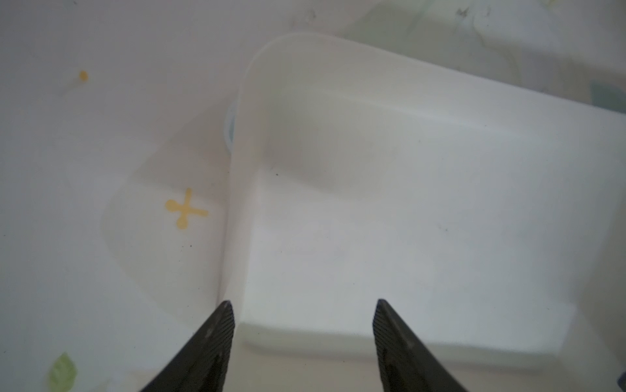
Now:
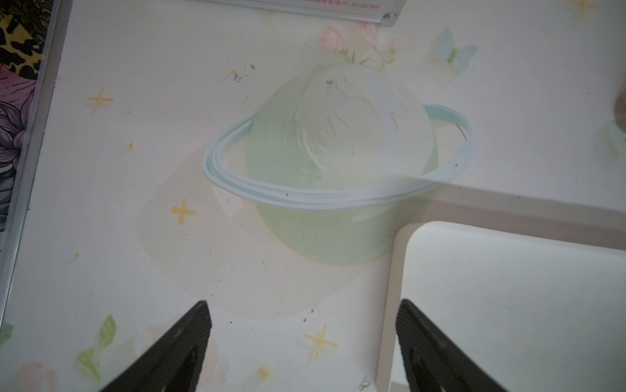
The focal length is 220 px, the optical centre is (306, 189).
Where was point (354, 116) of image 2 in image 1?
[487, 84]
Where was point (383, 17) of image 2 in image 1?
out of view
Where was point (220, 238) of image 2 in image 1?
[247, 257]
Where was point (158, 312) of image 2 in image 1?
[144, 352]
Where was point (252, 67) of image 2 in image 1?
out of view
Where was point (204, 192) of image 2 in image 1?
[225, 181]
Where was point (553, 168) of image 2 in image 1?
out of view
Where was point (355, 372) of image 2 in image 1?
out of view
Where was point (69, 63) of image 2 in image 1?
out of view
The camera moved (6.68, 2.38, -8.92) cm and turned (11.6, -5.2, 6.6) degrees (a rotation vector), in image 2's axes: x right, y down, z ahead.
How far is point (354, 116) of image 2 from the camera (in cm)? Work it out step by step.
Match in image 1: (487, 84)
Lens distortion: small
Corrected for the turn = (487, 84) rotated by (-11.6, 5.2, -6.6) degrees = (495, 108)
Disparity in x = 495 - 354 = 141 px
Pixels from centre = 495 - 306 = 189 px
Depth = (focal length * move right - pixels from centre * move ahead) / disparity = (220 * 6.68 - 189 * (-8.92)) / 141 = (1469.6 - (-1685.88)) / 141 = 3155.48 / 141 = 22.4 cm
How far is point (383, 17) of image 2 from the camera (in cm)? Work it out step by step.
Match in image 1: out of view, so can't triangulate
Depth by eye: about 21.3 cm
